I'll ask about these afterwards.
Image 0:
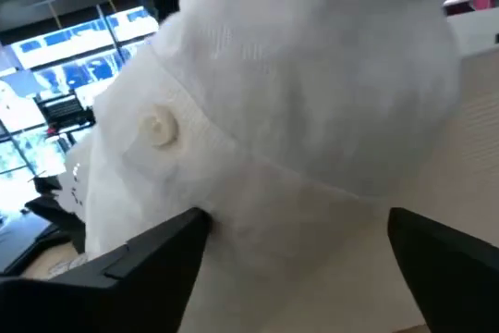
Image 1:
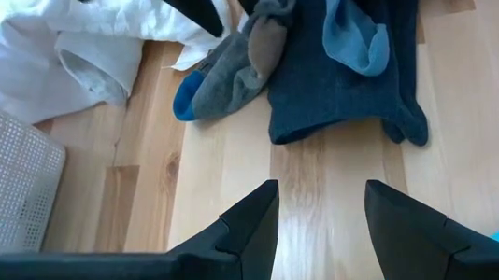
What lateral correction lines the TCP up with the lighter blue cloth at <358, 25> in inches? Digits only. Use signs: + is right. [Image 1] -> 1.3
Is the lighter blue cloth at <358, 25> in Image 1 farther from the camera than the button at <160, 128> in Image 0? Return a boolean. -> true
